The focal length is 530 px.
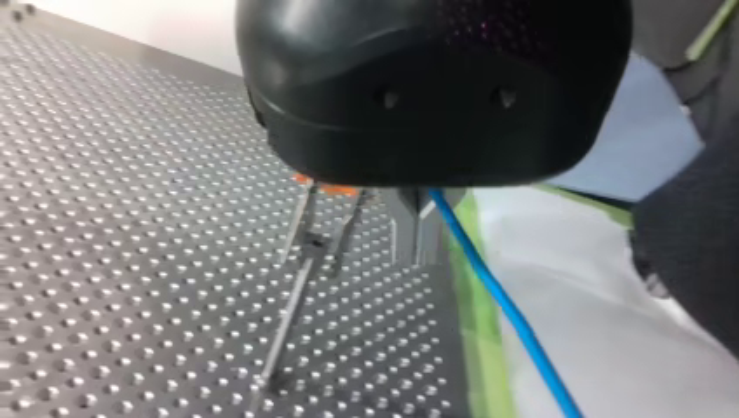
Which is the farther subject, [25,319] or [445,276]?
[445,276]

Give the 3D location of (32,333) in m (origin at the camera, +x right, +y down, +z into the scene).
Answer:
(-0.208, 0.066, 0.322)

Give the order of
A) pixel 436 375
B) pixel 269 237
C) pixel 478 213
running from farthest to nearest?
pixel 478 213 > pixel 269 237 > pixel 436 375

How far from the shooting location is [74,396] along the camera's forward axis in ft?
0.991

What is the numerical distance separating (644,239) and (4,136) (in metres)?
0.778

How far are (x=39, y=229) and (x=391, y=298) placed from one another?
10.89 inches

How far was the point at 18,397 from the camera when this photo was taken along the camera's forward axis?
290 mm

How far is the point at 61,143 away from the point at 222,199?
14.5cm

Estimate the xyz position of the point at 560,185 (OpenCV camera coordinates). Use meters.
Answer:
(0.284, -0.062, 0.816)

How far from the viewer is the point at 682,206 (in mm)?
732

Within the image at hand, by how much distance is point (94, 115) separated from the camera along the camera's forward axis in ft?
1.700

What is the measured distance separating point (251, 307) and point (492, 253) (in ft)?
0.961

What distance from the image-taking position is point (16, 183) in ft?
1.354

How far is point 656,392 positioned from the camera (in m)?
0.510

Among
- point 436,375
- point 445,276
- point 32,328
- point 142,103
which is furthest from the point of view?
point 142,103

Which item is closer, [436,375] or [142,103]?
[436,375]

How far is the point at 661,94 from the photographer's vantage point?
1043 millimetres

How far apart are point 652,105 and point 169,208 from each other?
0.922 meters

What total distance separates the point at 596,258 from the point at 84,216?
1.932 feet

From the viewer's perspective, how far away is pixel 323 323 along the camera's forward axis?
41.2 cm

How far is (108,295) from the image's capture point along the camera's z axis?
0.365 m

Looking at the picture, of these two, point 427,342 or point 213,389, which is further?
point 427,342

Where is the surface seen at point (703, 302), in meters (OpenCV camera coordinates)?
(0.411, 0.096, 0.666)
